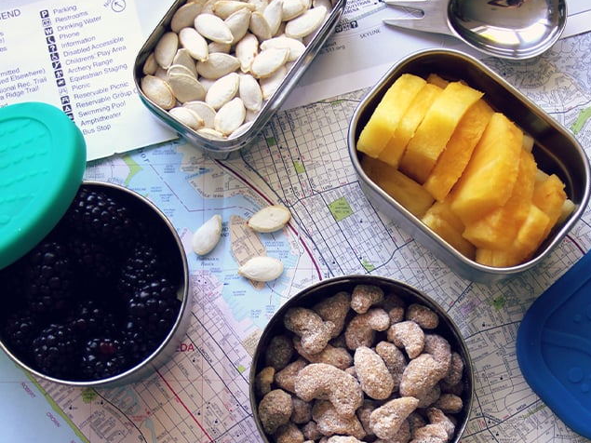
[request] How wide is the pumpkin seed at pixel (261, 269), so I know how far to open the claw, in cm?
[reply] 1.1cm
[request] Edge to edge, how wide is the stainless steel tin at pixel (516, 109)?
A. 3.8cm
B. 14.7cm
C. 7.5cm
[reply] C.
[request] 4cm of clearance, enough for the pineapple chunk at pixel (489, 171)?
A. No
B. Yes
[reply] B.
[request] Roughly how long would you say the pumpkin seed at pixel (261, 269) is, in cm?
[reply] 2.0cm
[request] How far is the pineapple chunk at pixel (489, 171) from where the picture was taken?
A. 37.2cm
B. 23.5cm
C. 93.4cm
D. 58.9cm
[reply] A.
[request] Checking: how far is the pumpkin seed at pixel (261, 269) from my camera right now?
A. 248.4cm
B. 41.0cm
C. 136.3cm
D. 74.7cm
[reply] B.
